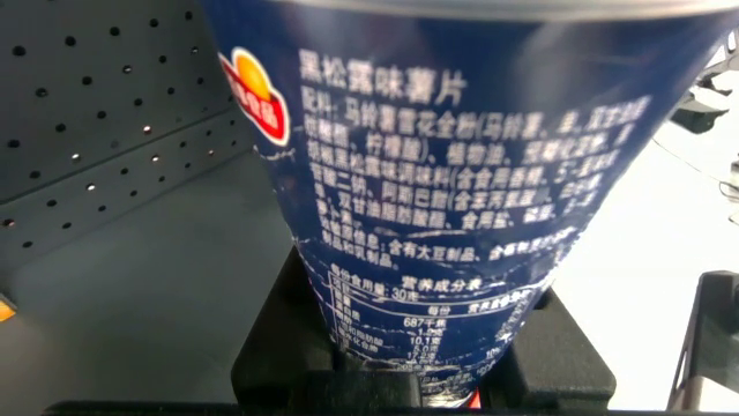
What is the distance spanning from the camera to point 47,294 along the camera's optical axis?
9.36 inches

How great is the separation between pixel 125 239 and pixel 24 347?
86mm

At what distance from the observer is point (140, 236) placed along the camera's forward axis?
0.28m

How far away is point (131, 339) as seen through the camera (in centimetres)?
23.3

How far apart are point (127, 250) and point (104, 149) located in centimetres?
7.2

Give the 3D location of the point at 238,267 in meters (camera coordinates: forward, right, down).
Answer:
(0.286, -0.100, 0.042)

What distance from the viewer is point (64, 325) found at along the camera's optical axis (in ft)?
0.75

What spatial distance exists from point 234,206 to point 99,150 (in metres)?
0.10

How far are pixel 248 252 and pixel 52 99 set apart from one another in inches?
6.03

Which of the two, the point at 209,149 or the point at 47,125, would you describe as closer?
the point at 47,125

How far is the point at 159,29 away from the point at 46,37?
63 millimetres

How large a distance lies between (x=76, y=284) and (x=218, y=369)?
111mm

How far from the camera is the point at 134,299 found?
0.25m

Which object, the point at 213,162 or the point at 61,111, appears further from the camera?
the point at 213,162

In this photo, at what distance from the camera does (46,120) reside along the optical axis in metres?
0.22

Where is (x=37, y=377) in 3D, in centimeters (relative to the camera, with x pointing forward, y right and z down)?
(20.8, -18.5, 9.2)

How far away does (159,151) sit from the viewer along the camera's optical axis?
0.956 feet

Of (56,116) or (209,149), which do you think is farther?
(209,149)

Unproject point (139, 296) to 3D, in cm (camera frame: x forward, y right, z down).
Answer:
(25.2, -15.5, 5.7)

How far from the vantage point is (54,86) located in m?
0.21

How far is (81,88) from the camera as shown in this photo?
0.22 m
